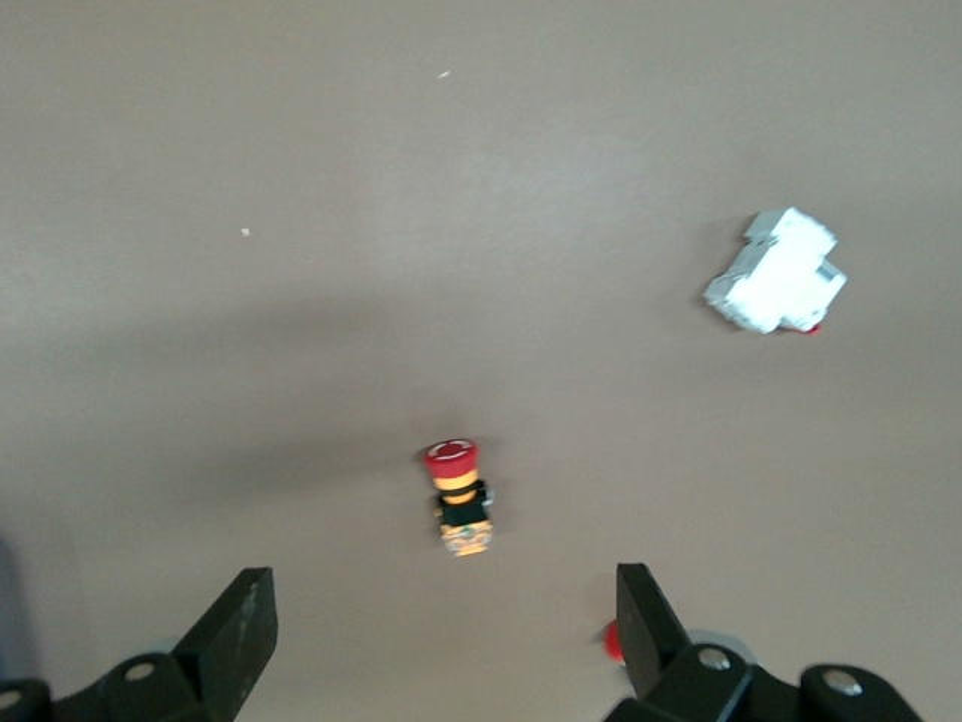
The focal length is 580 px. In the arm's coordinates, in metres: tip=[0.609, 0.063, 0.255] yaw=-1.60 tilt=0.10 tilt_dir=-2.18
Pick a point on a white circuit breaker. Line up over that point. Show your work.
White circuit breaker: pixel (779, 285)
Going straight down, the gripper lands at: (436, 387)
Gap right in the picture ≈ 0.232 m
Gap up in the picture ≈ 0.070 m
Picture right, in the arm's axes = (cos(yaw), sin(yaw)) = (cos(-1.60), sin(-1.60)) = (-0.029, -1.000)
Picture up, in the arm's axes = (-sin(yaw), cos(yaw)) = (1.000, -0.029)
Move = gap right * picture right + gap up * picture up = 0.232 * (-0.029, -1.000) + 0.070 * (1.000, -0.029) = (0.063, -0.234) m
New position = tip + move = (0.609, 0.063) + (0.063, -0.234) = (0.672, -0.171) m
Distance to move = sqrt(0.063^2 + (-0.234)^2) = 0.242 m
Lined up before the move (within 0.02 m)? 0.242 >= 0.02, so no
